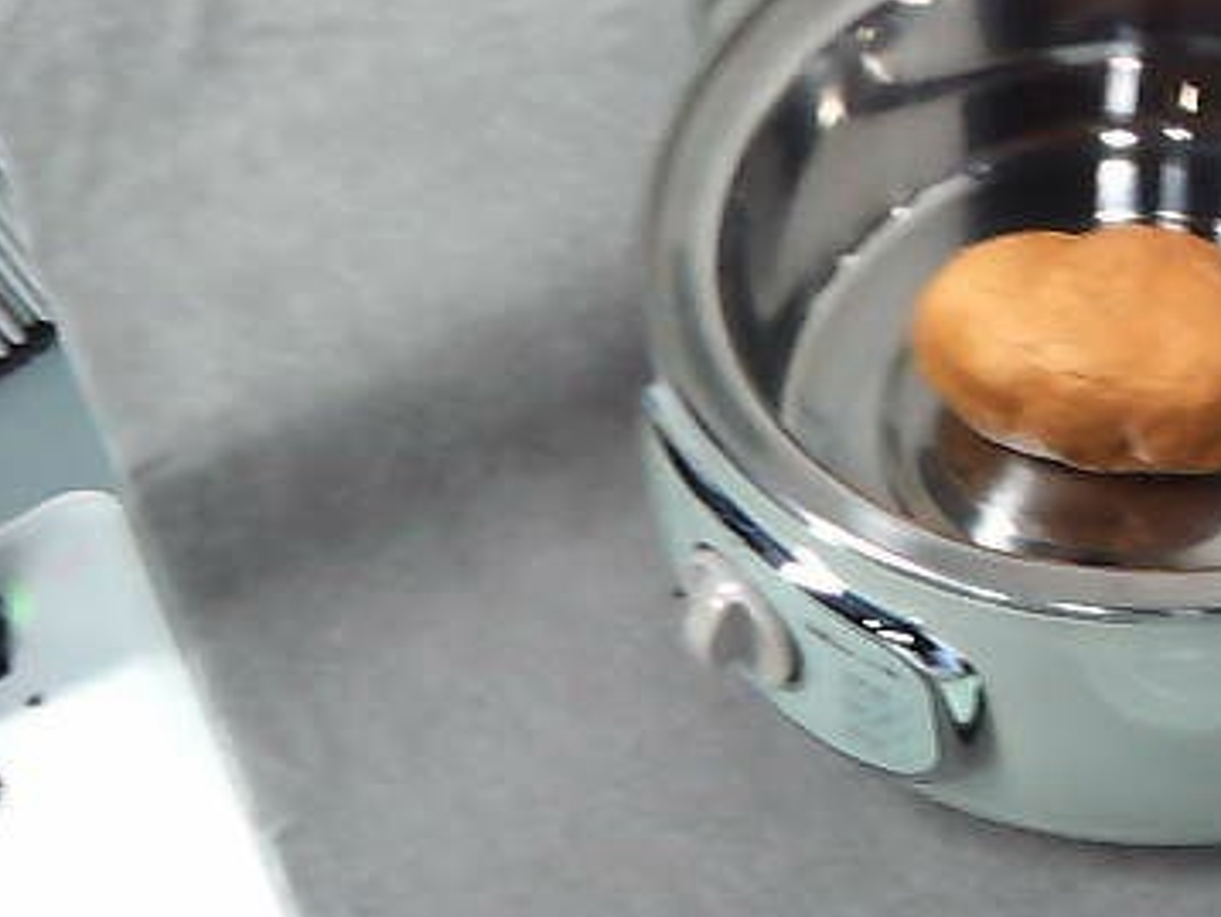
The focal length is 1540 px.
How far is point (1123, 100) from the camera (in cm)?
43.8
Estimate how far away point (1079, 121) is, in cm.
44.6
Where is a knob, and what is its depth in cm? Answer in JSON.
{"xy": [731, 632], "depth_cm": 36.7}
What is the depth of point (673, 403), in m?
0.360
